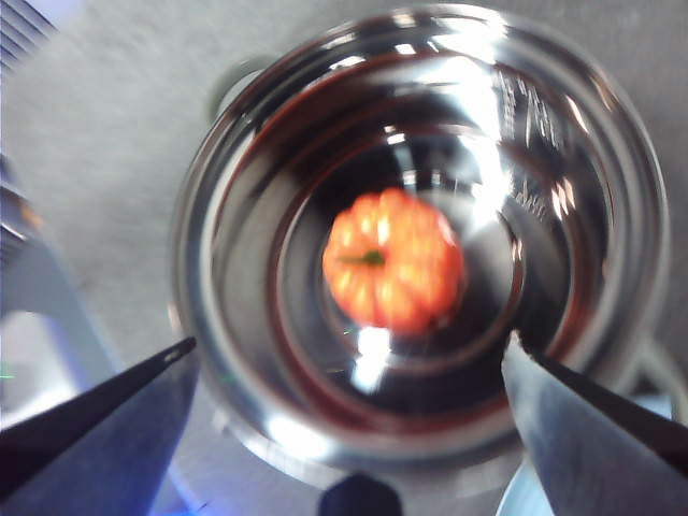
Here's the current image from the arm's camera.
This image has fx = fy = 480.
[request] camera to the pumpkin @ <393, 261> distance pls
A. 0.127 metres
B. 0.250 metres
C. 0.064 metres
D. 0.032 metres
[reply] B. 0.250 metres
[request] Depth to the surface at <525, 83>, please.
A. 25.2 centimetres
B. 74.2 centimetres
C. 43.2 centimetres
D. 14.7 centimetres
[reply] A. 25.2 centimetres
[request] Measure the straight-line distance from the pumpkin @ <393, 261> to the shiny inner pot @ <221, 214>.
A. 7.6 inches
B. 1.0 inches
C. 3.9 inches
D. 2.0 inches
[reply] C. 3.9 inches
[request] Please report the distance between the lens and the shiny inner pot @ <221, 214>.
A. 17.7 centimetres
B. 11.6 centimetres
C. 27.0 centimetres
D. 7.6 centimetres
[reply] C. 27.0 centimetres
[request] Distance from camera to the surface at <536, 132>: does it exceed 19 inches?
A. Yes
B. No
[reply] B. No
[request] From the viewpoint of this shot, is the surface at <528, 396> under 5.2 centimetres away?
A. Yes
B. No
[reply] B. No
